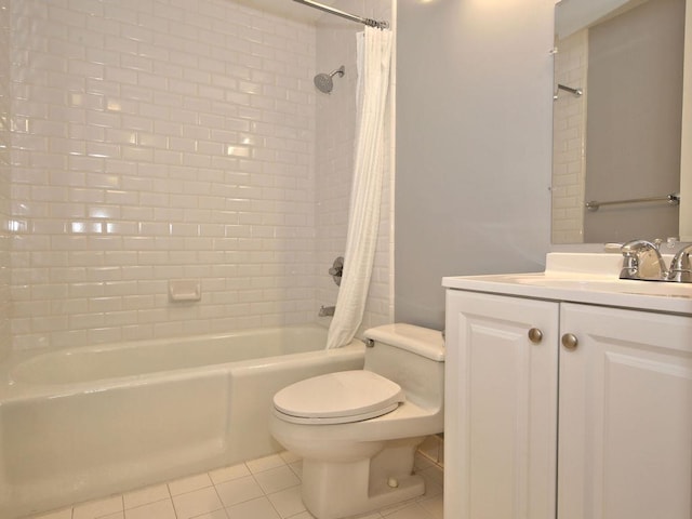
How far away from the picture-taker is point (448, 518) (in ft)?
3.70

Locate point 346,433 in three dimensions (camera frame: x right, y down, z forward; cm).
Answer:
(0, 58, 132)

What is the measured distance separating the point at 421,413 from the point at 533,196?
34.4 inches

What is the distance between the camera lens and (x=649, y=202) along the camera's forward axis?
1.16m

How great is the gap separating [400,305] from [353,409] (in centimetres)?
79

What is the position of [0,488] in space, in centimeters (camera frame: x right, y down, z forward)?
(-121, 80, 140)

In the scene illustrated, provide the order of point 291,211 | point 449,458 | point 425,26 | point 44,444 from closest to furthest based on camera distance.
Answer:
point 449,458 < point 44,444 < point 425,26 < point 291,211

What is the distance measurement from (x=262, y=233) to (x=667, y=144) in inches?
82.3

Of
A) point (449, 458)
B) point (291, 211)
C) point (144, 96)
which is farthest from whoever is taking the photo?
point (291, 211)

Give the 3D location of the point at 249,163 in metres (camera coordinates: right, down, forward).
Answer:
(-0.62, -0.61, 2.56)

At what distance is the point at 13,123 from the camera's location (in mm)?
1967

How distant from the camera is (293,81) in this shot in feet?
8.84

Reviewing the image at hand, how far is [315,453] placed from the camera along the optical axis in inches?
53.3

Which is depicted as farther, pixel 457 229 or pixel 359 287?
pixel 359 287

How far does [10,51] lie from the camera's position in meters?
1.96

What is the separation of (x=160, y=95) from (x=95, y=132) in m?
0.41

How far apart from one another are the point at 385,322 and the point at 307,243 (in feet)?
3.13

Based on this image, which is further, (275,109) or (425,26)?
(275,109)

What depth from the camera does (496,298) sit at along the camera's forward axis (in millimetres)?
1001

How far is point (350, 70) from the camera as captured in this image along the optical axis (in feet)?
7.95

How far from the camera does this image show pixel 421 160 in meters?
1.90

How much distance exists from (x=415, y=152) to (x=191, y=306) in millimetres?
1572
